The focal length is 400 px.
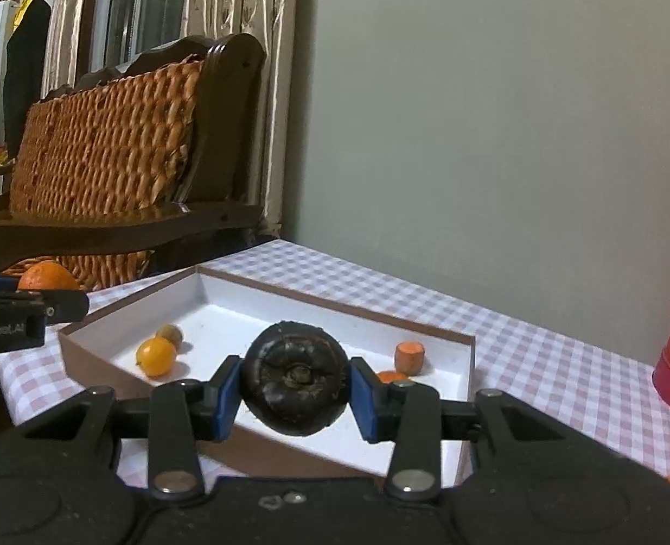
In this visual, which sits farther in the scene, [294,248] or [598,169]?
[294,248]

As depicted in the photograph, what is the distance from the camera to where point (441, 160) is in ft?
2.02

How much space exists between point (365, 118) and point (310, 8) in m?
0.28

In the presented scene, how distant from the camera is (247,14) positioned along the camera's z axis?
2.294 feet

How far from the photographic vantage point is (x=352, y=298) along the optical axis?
561mm

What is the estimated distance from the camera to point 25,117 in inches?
61.41

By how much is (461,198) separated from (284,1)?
500mm

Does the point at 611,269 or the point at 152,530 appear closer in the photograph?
the point at 152,530

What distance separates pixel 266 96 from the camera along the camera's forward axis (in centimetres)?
72.7

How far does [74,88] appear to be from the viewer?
3.932ft

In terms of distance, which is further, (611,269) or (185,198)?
(185,198)

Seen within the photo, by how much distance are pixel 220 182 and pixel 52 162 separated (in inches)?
33.52

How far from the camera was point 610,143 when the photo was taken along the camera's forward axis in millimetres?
447

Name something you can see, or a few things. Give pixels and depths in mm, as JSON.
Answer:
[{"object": "bench", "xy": [111, 145], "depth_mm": 828}, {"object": "dark round fruit", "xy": [296, 380], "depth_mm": 128}]

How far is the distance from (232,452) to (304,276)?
0.39 meters

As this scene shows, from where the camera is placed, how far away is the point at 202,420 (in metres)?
0.09

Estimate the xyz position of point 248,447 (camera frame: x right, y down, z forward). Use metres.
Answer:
(-0.052, 0.110, 0.232)

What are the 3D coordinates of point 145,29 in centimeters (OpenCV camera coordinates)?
(-71.6, -95.5, 123.7)
